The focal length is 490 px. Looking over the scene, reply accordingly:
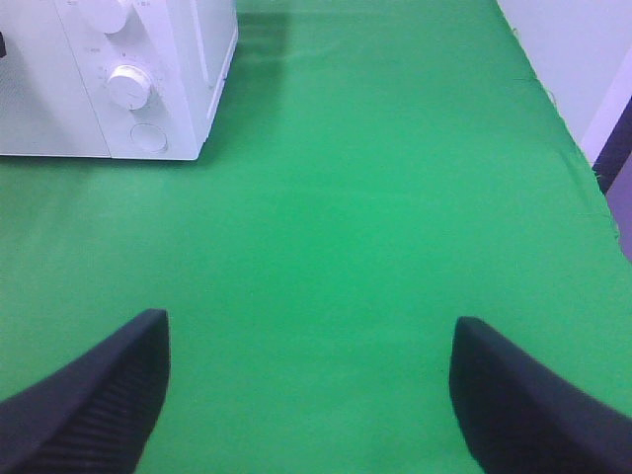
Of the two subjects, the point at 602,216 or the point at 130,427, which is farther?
the point at 602,216

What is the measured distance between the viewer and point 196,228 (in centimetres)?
48.5

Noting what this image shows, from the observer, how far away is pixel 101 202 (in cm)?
50.8

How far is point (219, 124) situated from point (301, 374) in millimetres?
337

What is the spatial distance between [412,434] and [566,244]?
0.24 metres

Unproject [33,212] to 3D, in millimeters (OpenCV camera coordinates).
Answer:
(-283, -6, 498)

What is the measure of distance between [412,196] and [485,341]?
16.53 inches

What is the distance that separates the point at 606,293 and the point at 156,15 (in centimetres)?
45.2

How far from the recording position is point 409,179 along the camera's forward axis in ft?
1.76

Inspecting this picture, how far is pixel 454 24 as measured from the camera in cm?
78.0

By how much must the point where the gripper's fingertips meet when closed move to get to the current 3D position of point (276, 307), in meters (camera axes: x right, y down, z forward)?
(-0.034, 0.045, 0.303)

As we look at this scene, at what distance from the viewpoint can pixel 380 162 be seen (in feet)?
1.82

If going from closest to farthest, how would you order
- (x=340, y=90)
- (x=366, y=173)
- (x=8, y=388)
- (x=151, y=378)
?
(x=151, y=378) → (x=8, y=388) → (x=366, y=173) → (x=340, y=90)

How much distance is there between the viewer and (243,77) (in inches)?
26.54

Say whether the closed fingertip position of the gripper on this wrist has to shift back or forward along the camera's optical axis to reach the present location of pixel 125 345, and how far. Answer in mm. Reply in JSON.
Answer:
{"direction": "back", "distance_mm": 26}

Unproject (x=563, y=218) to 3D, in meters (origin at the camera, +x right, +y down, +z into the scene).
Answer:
(0.246, 0.000, 0.496)

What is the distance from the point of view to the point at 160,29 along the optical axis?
1.399ft

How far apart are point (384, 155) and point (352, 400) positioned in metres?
0.29

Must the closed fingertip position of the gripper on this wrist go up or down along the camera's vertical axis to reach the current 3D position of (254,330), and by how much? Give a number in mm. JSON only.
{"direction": "down", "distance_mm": 61}

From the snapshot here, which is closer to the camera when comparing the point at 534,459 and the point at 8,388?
the point at 534,459

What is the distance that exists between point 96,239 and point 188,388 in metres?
0.19

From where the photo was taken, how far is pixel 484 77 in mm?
674

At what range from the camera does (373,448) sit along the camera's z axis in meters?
0.35

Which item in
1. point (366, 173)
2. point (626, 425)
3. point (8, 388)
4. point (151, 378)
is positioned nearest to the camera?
point (626, 425)

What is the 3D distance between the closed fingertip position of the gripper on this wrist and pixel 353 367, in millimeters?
281

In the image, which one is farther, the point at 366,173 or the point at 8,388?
the point at 366,173

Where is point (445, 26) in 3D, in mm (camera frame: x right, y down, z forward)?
(201, -300, 775)
